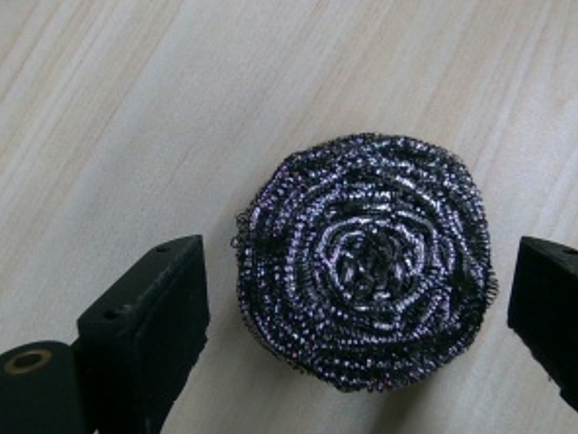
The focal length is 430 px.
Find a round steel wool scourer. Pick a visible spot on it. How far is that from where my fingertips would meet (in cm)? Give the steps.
Where the fingertips would meet: at (358, 263), depth ~ 11.4 cm
Round steel wool scourer: at (370, 284), depth ~ 8.4 cm
Forward = object depth - fingertip depth = 8.4 - 11.4 = -3.0 cm
Right of the fingertips ~ 0.0 cm
Down from the fingertips ~ 0.2 cm
Straight-line distance = sqrt(forward**2 + right**2 + down**2) = sqrt((-3.0)**2 + 0.0**2 + 0.2**2) = 3.0 cm
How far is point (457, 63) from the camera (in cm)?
13.3
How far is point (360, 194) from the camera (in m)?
0.088
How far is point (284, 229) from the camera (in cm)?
8.9
